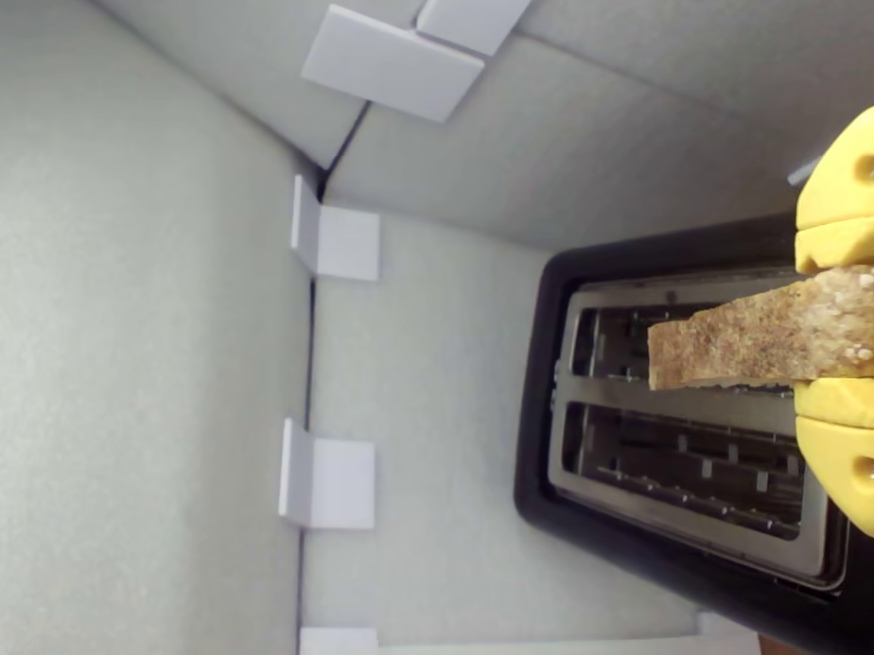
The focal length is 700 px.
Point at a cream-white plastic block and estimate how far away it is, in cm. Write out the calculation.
Location: (374, 60)
Endpoints: (314, 40), (467, 91)
Size in the image = sqrt((467 - 314)^2 + (91 - 40)^2) = 161 px
Physical size ≈ 13.0 cm
Distance = focal length * physical size / size in the image = 700 * 13.0 / 161 = 56.5 cm
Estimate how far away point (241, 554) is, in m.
0.47
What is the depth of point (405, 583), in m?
0.58
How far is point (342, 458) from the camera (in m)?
0.60
